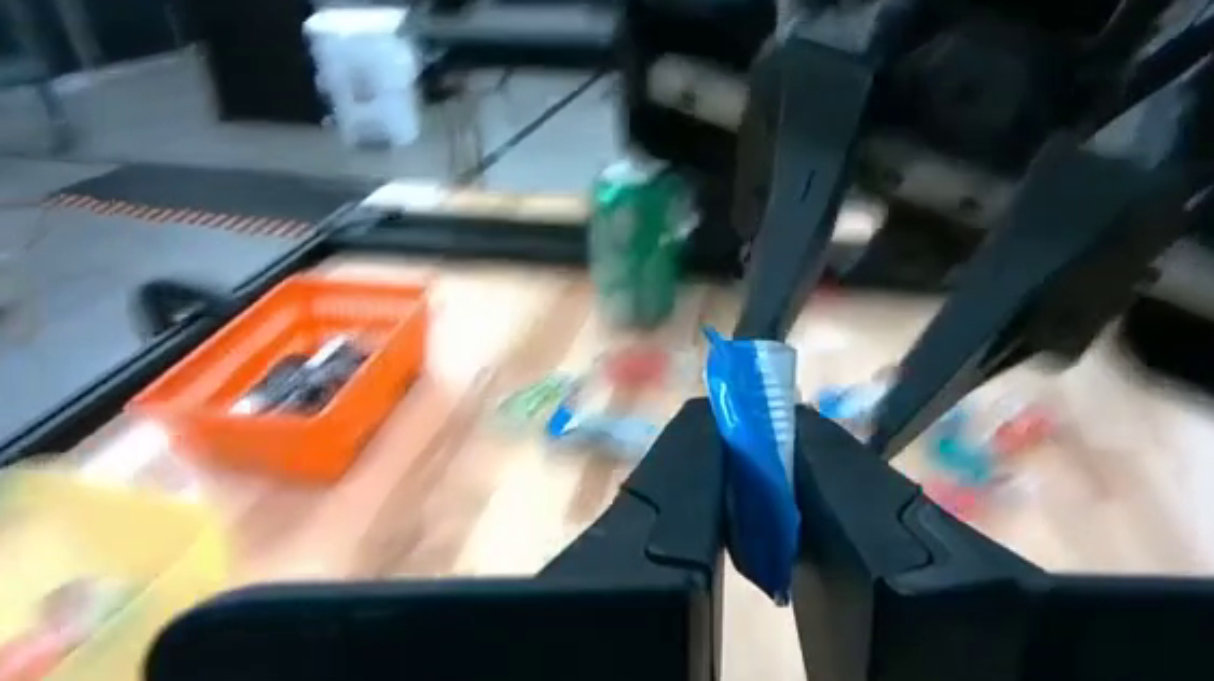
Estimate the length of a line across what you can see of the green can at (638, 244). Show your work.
Actual span ≈ 6.6 cm
Edges: (590, 241), (678, 247)
Span in pixels = √((678 − 590)² + (247 − 241)²) = 88 px
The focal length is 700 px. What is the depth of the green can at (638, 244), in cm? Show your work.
Depth = focal length × actual span ÷ span in pixels = 700 × 6.6 ÷ 88 = 52.5 cm
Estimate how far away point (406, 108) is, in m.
3.477
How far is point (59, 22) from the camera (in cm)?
393.1
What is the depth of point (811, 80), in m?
0.153
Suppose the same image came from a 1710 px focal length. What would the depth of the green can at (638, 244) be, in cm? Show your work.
Depth = focal length × actual span ÷ span in pixels = 1710 × 6.6 ÷ 88 = 128.2 cm
